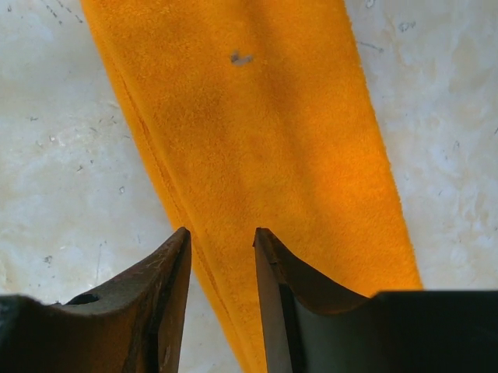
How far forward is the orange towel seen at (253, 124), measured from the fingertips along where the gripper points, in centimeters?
5cm along the approach axis.

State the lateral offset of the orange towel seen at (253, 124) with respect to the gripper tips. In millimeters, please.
14mm to the right, roughly.

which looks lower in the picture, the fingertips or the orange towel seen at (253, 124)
In the picture, the fingertips appear lower than the orange towel seen at (253, 124).

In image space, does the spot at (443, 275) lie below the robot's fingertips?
Yes.

